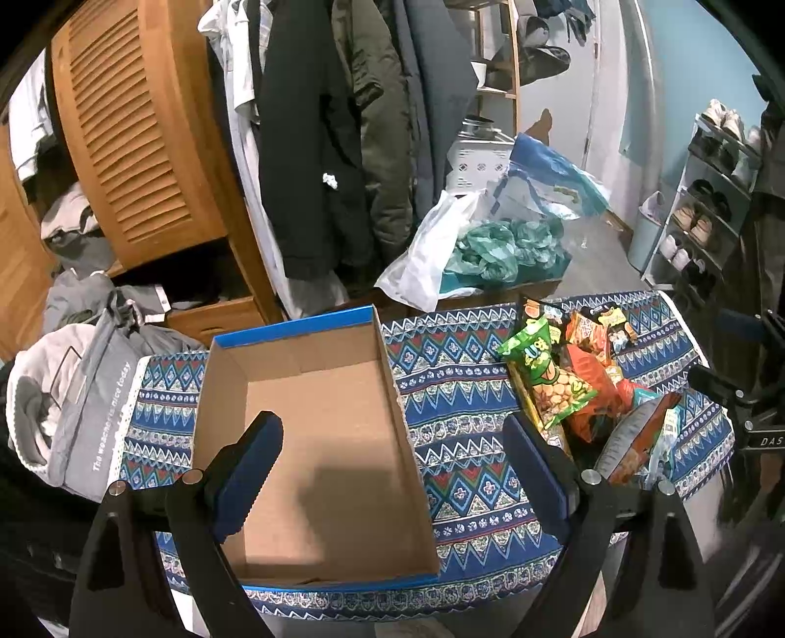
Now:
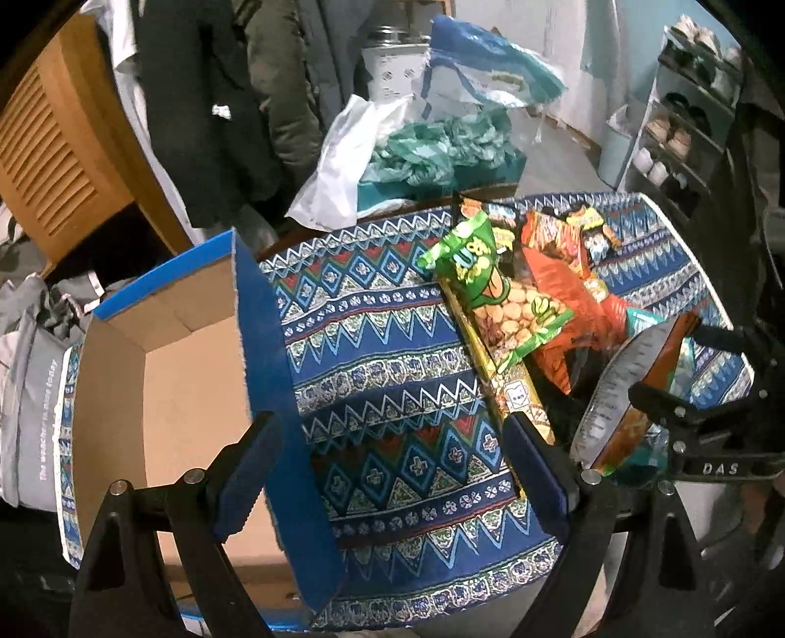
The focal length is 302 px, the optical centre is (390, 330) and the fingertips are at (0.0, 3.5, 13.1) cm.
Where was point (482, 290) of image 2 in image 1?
[541, 374]
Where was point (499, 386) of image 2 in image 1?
[545, 438]
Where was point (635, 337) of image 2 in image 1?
[636, 409]
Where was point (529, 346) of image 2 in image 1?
[566, 412]
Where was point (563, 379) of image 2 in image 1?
[586, 434]
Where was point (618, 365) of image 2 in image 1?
[623, 426]
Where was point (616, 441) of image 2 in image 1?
[618, 472]
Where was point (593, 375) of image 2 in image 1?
[606, 434]
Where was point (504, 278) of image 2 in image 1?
[556, 367]
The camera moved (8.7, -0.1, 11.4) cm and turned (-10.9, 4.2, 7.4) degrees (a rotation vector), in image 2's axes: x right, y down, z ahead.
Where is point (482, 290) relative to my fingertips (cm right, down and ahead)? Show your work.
Same point in image 1: (541, 374)
Lens distortion: too large to triangulate
Depth by eye: about 23.3 cm
Right of the camera: about 7.4 cm
Down from the camera: about -3.2 cm
From the fingertips = (right, down, depth) - fingertips = (7.4, -3.2, 23.3) - (0.0, 3.5, 13.1) = (7.4, -6.7, 10.2) cm
Between the fingers? no
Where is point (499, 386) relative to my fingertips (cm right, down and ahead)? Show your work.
Same point in image 1: (545, 438)
Lens distortion: too large to triangulate
Depth by eye: about 23.5 cm
Right of the camera: about 9.0 cm
Down from the camera: about 4.6 cm
From the fingertips = (right, down, depth) - fingertips = (9.0, 4.6, 23.5) - (0.0, 3.5, 13.1) = (9.0, 1.1, 10.4) cm
Between the fingers? no
